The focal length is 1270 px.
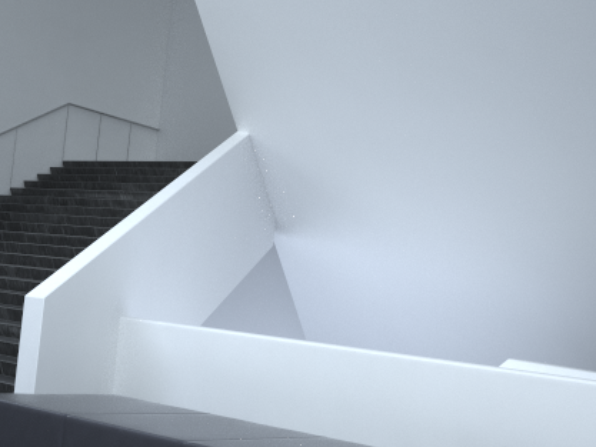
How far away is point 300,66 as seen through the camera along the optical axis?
1562 centimetres

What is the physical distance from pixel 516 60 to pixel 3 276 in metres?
8.25

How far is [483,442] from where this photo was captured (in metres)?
11.0

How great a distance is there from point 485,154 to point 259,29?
328 cm

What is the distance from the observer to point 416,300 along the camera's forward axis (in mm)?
18298

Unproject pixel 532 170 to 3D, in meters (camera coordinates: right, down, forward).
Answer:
(2.54, -0.58, 14.03)

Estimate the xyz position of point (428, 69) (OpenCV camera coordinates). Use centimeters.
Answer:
(141, -169, 1390)

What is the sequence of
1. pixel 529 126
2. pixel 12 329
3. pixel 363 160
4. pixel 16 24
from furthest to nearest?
pixel 16 24 > pixel 363 160 > pixel 12 329 > pixel 529 126

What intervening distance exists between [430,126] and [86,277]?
4.36 meters

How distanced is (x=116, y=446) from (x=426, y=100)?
7.12 m

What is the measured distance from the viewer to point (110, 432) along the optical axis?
8453 mm

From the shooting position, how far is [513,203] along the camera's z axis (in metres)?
14.8

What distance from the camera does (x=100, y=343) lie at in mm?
13718

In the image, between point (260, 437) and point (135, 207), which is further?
point (135, 207)

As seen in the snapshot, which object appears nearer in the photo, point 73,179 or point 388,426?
point 388,426

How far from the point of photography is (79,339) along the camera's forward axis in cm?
1319

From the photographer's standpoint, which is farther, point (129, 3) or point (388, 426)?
point (129, 3)

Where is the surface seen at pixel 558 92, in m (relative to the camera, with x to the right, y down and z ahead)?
(2.57, -1.31, 12.73)

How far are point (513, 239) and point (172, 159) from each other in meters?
12.4

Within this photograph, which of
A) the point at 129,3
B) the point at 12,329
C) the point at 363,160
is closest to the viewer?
the point at 12,329

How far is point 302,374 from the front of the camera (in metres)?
12.4

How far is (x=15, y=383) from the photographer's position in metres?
13.1

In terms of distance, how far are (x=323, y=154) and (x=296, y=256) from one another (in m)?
3.39
